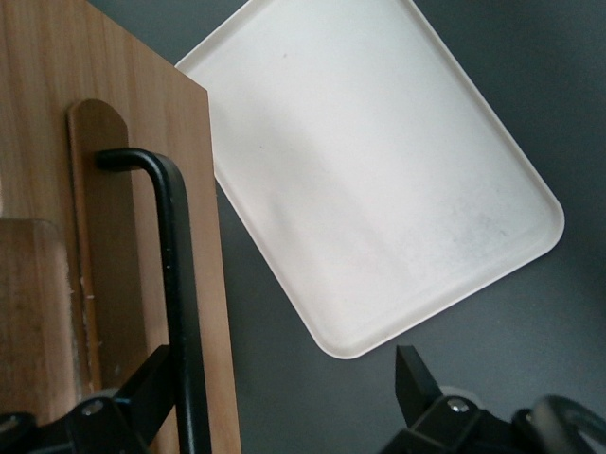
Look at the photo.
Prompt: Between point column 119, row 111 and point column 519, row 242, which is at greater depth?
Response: Point column 519, row 242.

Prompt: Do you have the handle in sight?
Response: Yes.

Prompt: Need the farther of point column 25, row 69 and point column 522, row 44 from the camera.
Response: Point column 522, row 44.

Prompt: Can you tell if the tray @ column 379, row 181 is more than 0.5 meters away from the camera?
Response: No.

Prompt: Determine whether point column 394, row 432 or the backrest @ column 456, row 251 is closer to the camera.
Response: Not found.

